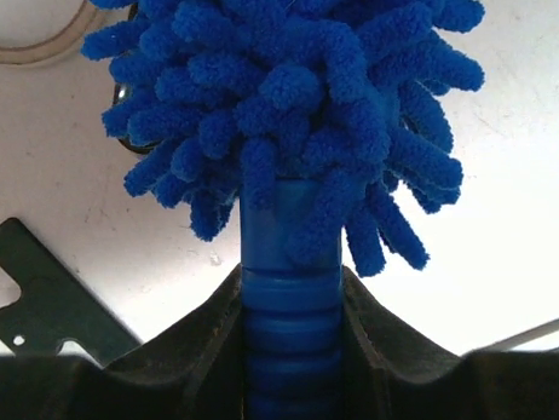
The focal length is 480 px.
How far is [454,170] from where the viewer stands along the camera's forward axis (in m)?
0.10

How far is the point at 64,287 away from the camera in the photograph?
0.25m

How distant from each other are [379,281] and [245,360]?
15.9cm

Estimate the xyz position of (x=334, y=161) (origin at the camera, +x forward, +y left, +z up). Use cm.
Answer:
(10.1, -1.2, 1.0)

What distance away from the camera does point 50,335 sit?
24.6cm

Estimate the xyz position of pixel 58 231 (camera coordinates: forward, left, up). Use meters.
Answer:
(0.253, 0.116, -0.012)

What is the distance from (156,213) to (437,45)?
7.24 inches

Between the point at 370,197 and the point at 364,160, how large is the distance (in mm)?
17

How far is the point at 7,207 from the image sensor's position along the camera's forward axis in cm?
25.2

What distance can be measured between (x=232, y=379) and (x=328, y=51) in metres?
0.07

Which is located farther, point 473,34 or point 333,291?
point 473,34

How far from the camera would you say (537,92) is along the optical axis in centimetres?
24.1

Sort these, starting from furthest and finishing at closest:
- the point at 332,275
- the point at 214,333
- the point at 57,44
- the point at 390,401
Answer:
the point at 57,44
the point at 332,275
the point at 214,333
the point at 390,401

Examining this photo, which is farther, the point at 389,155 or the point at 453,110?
the point at 453,110

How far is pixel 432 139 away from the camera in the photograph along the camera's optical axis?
112 mm

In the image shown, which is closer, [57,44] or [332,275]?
[332,275]

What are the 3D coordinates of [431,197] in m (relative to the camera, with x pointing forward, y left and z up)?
(0.113, -0.036, 0.003)

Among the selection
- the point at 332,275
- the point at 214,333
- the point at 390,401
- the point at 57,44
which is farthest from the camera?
the point at 57,44

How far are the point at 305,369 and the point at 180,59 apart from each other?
0.245 ft

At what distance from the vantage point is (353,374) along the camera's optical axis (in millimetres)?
92

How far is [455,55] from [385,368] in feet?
0.23

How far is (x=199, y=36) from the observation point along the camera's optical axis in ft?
0.32

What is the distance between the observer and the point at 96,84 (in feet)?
0.80
